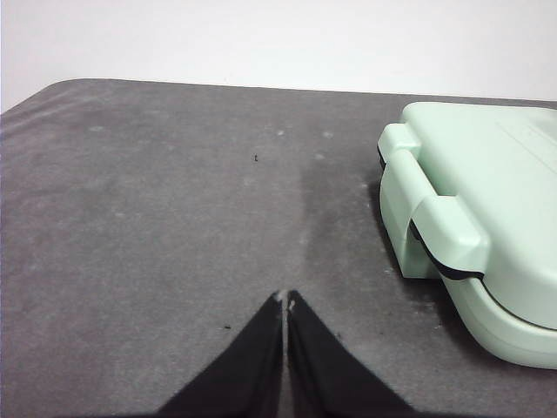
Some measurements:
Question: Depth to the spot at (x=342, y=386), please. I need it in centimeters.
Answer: approximately 7.3 centimeters

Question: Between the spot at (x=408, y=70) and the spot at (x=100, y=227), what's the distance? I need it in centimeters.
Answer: approximately 56.4 centimeters

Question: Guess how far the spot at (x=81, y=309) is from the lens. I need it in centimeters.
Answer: approximately 26.1 centimeters

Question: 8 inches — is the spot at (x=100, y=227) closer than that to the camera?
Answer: no

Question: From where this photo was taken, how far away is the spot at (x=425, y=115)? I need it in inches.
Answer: approximately 13.8 inches

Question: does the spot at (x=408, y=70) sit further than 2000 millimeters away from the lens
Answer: no

